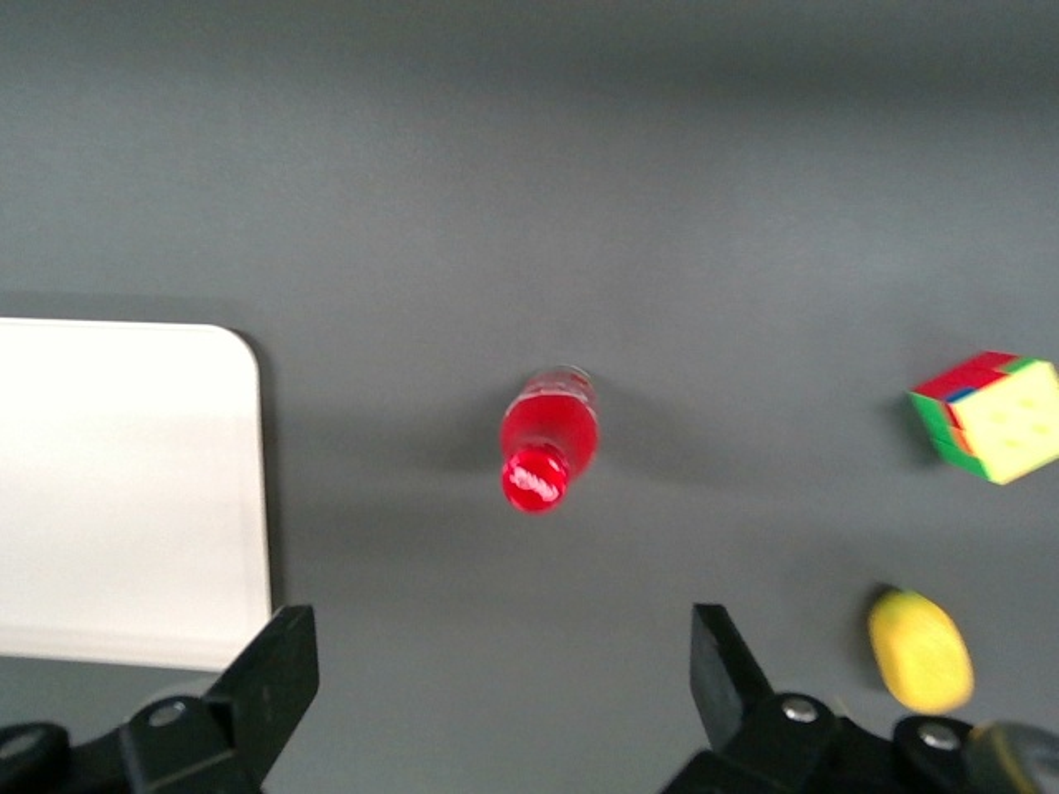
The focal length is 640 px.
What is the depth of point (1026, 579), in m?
0.453
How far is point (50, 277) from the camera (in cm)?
46.2
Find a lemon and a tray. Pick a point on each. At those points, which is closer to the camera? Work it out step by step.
Lemon: pixel (920, 649), depth ≈ 41.0 cm
Tray: pixel (124, 490), depth ≈ 48.6 cm
Compare the depths: 41.0 < 48.6
Closer: lemon
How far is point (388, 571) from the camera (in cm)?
48.5
